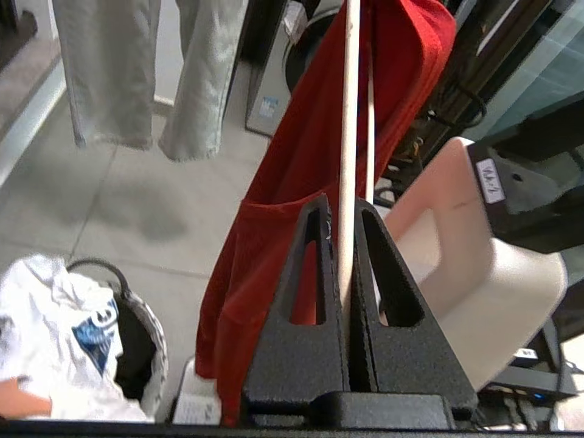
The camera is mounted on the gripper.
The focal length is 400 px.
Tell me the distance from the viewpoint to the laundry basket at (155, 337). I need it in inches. Around 34.9 inches
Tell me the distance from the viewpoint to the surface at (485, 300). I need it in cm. Around 26.4 centimeters
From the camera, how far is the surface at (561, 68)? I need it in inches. Around 57.9 inches
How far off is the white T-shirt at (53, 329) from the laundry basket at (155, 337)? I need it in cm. Around 20.0 centimeters
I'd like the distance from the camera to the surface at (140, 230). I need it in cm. Around 146.0 centimeters
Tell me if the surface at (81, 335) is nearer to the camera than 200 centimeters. Yes
